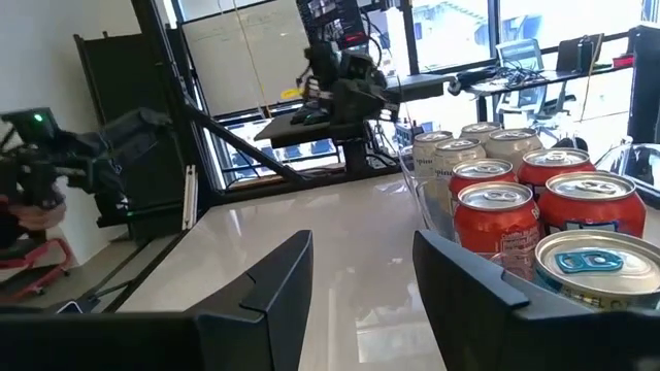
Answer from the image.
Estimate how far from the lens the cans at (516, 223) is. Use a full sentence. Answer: The distance between the lens and the cans at (516, 223) is 0.235 m.
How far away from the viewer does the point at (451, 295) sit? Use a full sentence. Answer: By my estimate, the point at (451, 295) is 0.079 m from the camera.
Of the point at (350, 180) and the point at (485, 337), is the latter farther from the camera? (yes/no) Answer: No
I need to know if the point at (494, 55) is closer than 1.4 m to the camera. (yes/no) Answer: No
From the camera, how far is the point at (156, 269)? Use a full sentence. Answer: The estimated depth of the point at (156, 269) from the camera is 0.539 m.
